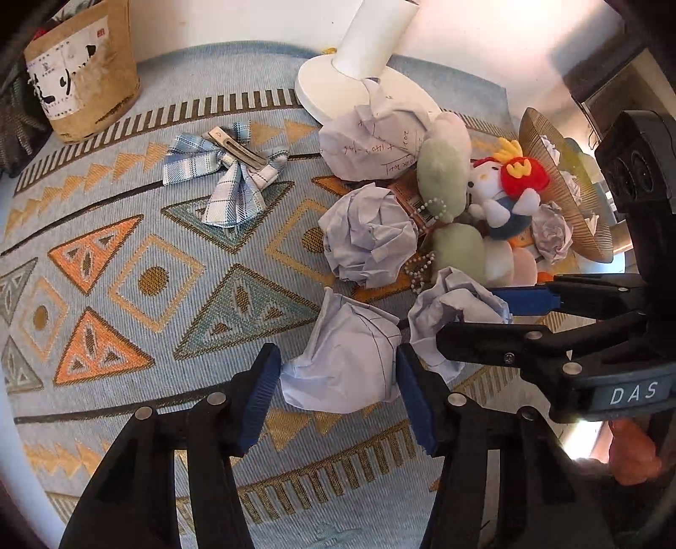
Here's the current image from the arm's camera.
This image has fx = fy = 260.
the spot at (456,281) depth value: 5.1 inches
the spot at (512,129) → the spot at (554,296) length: 15.8 inches
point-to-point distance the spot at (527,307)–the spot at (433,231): 3.2 inches
